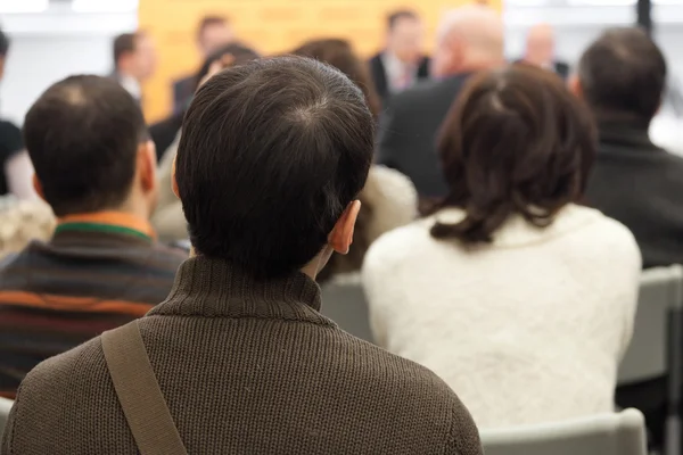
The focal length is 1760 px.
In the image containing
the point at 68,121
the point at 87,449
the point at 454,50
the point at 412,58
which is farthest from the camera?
the point at 412,58

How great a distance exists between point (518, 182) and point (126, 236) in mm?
816

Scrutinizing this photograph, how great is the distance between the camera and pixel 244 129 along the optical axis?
1730mm

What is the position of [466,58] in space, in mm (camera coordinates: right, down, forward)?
(545, -739, 7687)

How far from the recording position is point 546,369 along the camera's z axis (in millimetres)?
3274

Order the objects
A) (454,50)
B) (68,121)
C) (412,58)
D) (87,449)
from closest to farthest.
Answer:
1. (87,449)
2. (68,121)
3. (454,50)
4. (412,58)

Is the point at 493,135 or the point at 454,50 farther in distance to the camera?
the point at 454,50

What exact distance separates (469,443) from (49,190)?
1.79 meters

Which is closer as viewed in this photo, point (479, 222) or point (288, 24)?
point (479, 222)

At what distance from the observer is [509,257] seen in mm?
3412

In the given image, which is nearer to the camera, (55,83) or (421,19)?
(55,83)

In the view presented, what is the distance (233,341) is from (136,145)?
1781 mm

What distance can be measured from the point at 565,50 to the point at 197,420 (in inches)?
659

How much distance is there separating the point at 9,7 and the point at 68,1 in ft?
1.96

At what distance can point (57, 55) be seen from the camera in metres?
18.0

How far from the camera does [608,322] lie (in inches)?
134

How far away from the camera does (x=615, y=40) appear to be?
203 inches

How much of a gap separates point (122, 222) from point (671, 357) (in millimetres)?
1694

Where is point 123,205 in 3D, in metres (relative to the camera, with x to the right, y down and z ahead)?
(-0.43, -0.04, 3.46)

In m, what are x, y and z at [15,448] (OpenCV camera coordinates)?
(-0.34, 0.23, 1.84)

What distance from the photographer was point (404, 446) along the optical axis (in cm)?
173

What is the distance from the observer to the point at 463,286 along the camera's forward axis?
3.40 meters

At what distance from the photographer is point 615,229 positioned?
352cm
